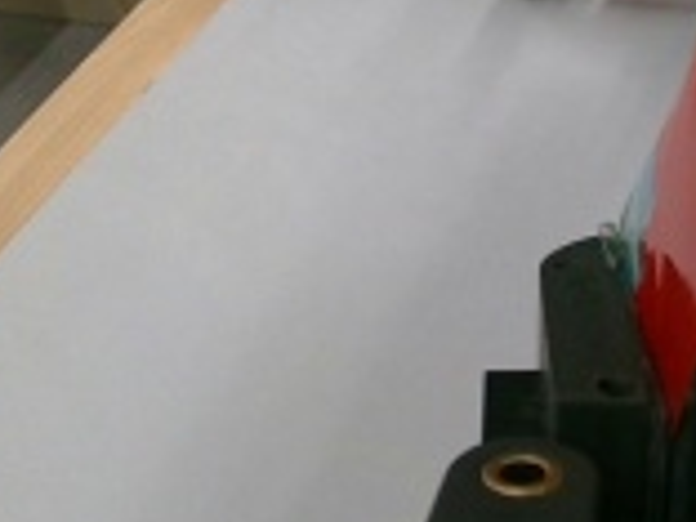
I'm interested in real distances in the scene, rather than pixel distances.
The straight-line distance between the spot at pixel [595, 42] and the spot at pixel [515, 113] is 53 millimeters.
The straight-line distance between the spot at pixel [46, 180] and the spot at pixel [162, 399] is 191 millimeters.
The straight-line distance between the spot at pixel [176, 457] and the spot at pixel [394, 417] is 81 millimeters.
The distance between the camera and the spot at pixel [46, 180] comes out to 522 millimeters.
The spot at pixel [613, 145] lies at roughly 374 millimeters from the camera.
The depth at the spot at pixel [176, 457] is 356 millimeters.
